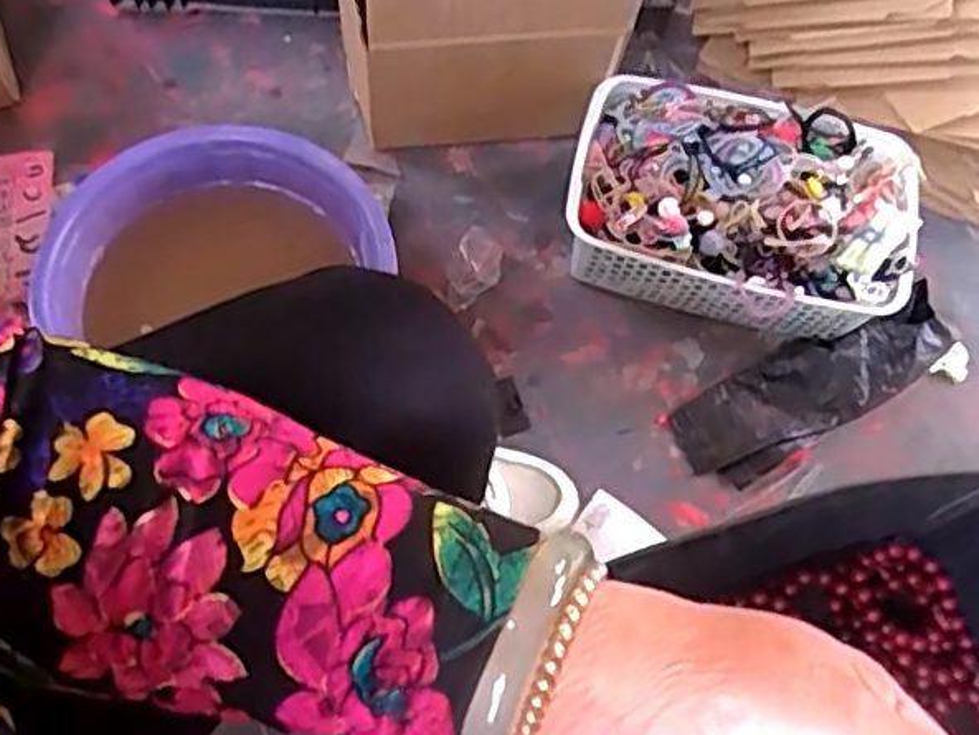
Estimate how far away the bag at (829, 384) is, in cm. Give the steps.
Opposite edges: (686, 461), (937, 316)
True size ~ 25.9 cm
Size in the image = sqrt((937 - 686)**2 + (461 - 316)**2) = 290 px
Focal length ~ 940 px
Distance = focal length * true size / size in the image = 940 * 25.9 / 290 = 84.0 cm
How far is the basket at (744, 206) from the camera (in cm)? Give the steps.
Opposite edges: (568, 178), (917, 244)
True size ~ 32.3 cm
Size in the image = sqrt((917 - 568)**2 + (244 - 178)**2) = 355 px
Distance = focal length * true size / size in the image = 940 * 32.3 / 355 = 85.5 cm
